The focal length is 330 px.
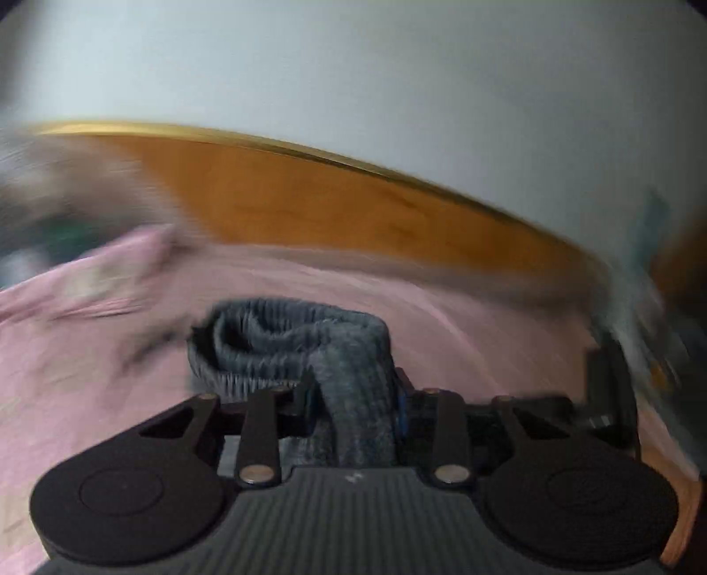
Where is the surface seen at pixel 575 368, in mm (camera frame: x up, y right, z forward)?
(-146, 498, 617)

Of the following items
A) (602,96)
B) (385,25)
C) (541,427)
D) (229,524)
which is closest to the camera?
(229,524)

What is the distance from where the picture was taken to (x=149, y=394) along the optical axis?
0.283 m

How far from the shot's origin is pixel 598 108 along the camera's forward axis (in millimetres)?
562

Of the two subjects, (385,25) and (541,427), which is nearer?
(541,427)

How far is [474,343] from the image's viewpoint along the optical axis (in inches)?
22.91

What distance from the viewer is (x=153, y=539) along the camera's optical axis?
0.037 metres

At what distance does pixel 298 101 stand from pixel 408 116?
0.662 ft

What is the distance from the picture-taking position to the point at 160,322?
375 millimetres

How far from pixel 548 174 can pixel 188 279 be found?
815mm

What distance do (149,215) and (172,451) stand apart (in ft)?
1.699

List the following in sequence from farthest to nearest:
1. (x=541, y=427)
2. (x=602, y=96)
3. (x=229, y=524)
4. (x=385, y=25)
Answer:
(x=602, y=96)
(x=385, y=25)
(x=541, y=427)
(x=229, y=524)

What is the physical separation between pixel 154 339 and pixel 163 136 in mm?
335

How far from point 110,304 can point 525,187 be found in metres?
0.848

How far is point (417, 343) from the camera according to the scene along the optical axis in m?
0.527

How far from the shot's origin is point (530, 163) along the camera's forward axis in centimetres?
64.3

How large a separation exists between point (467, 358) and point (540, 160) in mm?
510

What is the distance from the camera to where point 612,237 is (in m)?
0.853

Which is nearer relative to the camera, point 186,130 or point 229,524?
point 229,524

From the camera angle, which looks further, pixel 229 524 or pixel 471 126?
pixel 471 126

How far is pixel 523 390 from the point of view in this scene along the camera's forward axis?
49.3cm

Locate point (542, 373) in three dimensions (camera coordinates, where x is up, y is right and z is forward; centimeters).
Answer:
(-13.3, 36.2, 55.8)

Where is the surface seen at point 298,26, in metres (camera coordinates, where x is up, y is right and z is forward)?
(0.452, -0.092, 0.392)
